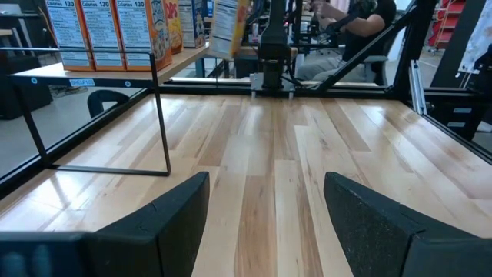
> How far in front of the end effector tip, along its axis, is the orange cereal box located at 96,15? [cm] Tell me briefly.
Around 25 cm to go.
> Identify whether the thin black metal post located at 152,57 is left or right of the gripper in the image. Tell me briefly.
left
> Work out how much the end effector should move sideways and vertically to point at the orange cereal box located at 96,15. [cm] Answer in a sentence.
Move the gripper 20 cm to the left and 10 cm up.
> How far forward is the thin black metal post located at 152,57, measured from the fingertips along where the gripper points? [cm] Tell me briefly.
The thin black metal post located at 152,57: 23 cm.
